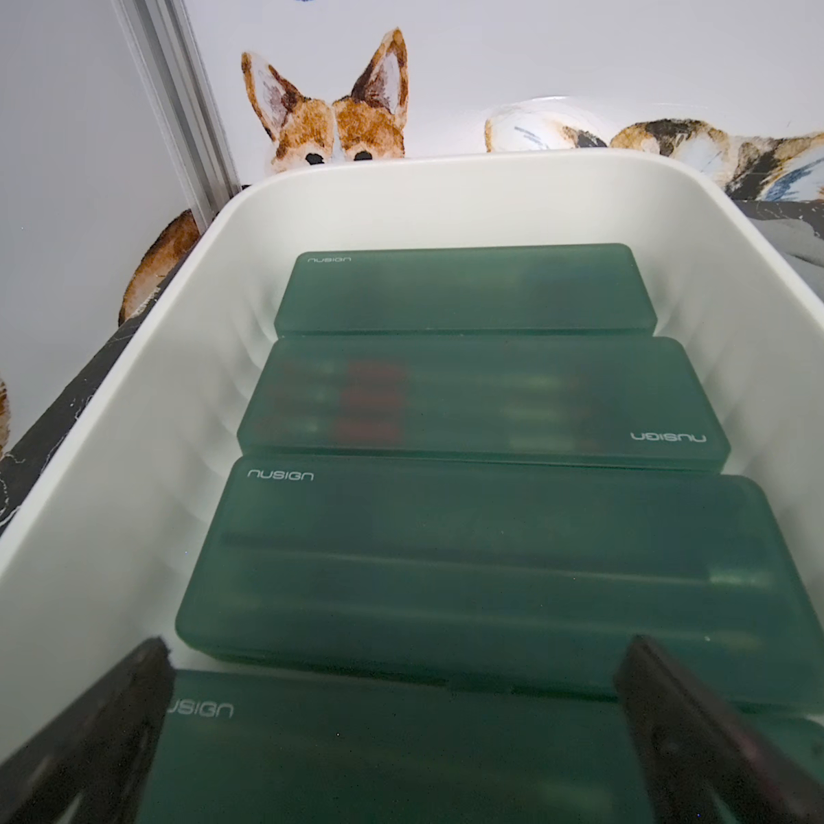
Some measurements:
Input: What side-to-side motion aligns the claw with the green case @ (533, 399)? A rough figure will do. Say it as you would aloud.
Output: right by six centimetres
Input: Given the gripper's current pointing direction, how far ahead of the fingertips is the green case @ (533, 399)? A rough figure will do. Say it as you would aloud.
Output: eleven centimetres
